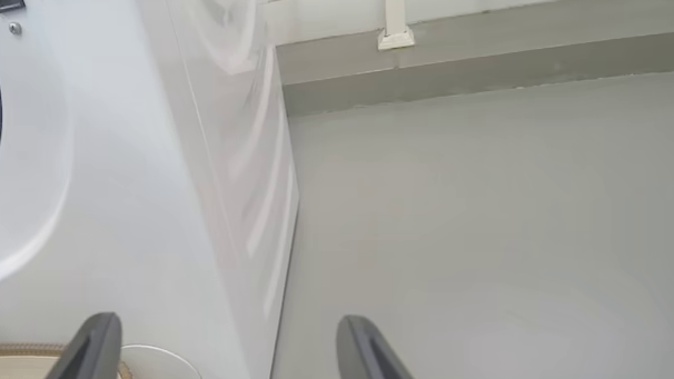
Camera-to-surface at (219, 52) range, in mm? Roughly is fine. Tell me briefly. Answer: Roughly 513 mm from the viewpoint.
Camera-to-surface at (582, 277) range, in mm? Roughly is fine. Tell me briefly. Answer: Roughly 741 mm from the viewpoint.
Camera-to-surface at (336, 58) range, in mm? Roughly is fine. Tell me briefly. Answer: Roughly 1297 mm from the viewpoint.
Camera-to-surface at (555, 289) range, in mm? Roughly is fine. Tell me briefly. Answer: Roughly 725 mm from the viewpoint.
Camera-to-surface at (645, 311) range, in mm? Roughly is fine. Tell me briefly. Answer: Roughly 684 mm from the viewpoint.
Camera-to-surface at (189, 141) range, in mm? Roughly is fine. Tell me briefly. Answer: Roughly 411 mm from the viewpoint.
